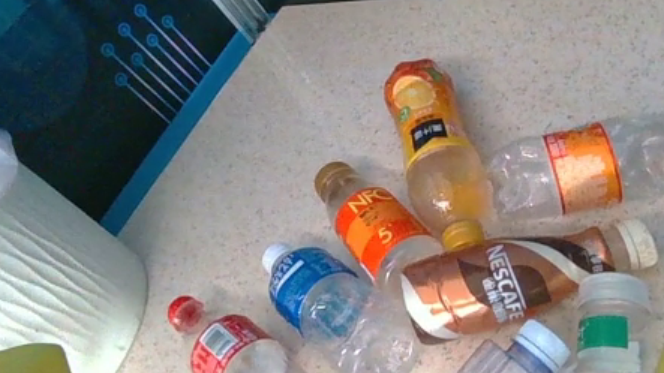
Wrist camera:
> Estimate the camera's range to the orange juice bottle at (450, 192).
The depth of the orange juice bottle at (450, 192) is 0.450m.
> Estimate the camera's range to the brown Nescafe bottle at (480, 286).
The depth of the brown Nescafe bottle at (480, 286) is 0.375m.
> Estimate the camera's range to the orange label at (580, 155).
The depth of the orange label at (580, 155) is 0.399m.
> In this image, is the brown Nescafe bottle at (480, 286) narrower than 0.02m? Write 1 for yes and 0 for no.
0
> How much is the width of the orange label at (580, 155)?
To grasp the orange label at (580, 155), the gripper must open about 0.040m.
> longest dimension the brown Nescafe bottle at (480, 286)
Based on the photo, the length of the brown Nescafe bottle at (480, 286) is estimated at 0.161m.
